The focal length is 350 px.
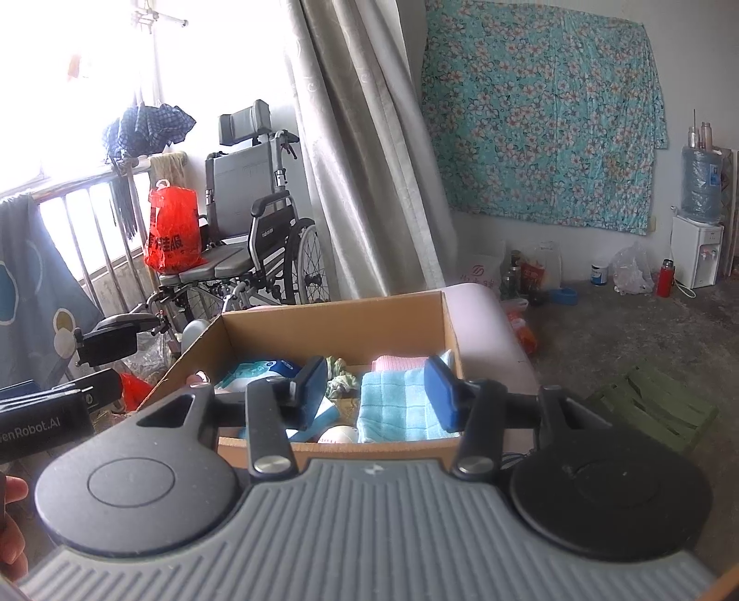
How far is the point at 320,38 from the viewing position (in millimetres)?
828

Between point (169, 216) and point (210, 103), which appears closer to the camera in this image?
point (169, 216)

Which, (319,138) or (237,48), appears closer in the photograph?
(319,138)

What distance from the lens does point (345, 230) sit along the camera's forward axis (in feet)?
3.400

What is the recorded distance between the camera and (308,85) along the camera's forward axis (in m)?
0.878

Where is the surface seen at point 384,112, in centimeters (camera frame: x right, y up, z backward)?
(3.7, 49.6, -89.8)

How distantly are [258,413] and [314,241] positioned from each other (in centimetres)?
147.6

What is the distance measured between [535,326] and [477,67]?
124.6 cm

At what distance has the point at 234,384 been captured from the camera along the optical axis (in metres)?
0.477

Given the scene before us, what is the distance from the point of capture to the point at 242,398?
9.2 centimetres

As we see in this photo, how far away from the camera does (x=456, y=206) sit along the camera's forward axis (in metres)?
1.607

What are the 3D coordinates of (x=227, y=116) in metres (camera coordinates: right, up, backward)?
(-0.775, 0.914, -1.590)

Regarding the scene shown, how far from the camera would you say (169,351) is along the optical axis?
4.697 ft

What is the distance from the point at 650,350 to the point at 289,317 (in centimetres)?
136.2

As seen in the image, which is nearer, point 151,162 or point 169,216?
point 169,216

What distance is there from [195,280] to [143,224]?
2.670ft

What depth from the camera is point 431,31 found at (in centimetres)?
132.6

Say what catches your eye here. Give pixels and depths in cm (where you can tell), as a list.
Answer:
- green scrunchie (342,381): 47.9 cm
- pink cloth (396,363)
- water dispenser (697,249)
- green crate (655,407): 48.9 cm
- open cardboard box (333,323): 53.4 cm
- folded blue towel (393,407): 39.0 cm
